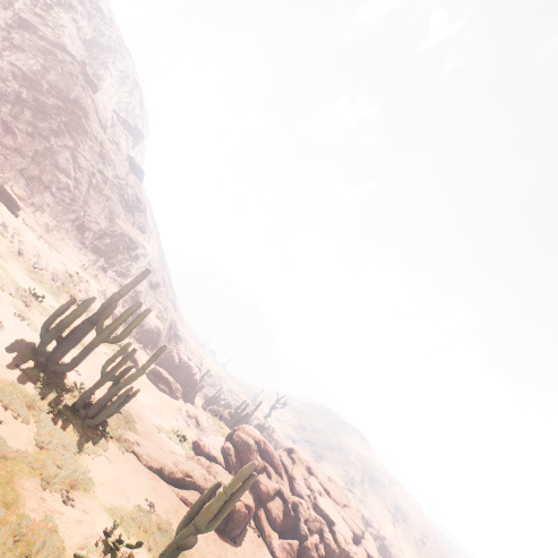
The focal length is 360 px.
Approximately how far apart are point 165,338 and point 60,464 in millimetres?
45812

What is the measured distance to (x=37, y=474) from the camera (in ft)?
28.9

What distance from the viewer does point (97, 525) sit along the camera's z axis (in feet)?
30.2

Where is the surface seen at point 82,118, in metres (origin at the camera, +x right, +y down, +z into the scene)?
(-26.48, -21.66, 47.27)

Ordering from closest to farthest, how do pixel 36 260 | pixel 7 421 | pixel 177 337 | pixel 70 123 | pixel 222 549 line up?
pixel 7 421 → pixel 222 549 → pixel 36 260 → pixel 70 123 → pixel 177 337

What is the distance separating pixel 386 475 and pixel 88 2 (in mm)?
112306

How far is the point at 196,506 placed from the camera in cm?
1116

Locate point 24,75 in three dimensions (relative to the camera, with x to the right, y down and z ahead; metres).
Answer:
(-30.39, -24.34, 41.65)

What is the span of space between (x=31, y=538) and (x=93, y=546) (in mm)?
1834

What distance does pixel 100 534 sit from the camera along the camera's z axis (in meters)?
9.04

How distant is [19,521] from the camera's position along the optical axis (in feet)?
23.6

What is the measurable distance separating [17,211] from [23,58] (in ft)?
100

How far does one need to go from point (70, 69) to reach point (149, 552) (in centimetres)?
6102

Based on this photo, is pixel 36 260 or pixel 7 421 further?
pixel 36 260

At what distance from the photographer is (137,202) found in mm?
56483

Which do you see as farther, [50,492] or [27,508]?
[50,492]

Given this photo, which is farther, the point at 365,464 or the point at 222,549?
the point at 365,464

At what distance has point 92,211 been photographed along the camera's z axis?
43.8 meters

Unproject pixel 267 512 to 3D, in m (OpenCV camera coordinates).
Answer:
(-0.66, 12.85, 20.76)

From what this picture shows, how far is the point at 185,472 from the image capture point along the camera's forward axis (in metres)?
16.5

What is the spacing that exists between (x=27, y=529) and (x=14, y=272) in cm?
1926

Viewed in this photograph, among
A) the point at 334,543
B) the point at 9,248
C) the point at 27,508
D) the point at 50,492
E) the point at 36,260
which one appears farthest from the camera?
the point at 36,260

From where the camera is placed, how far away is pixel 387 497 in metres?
72.0
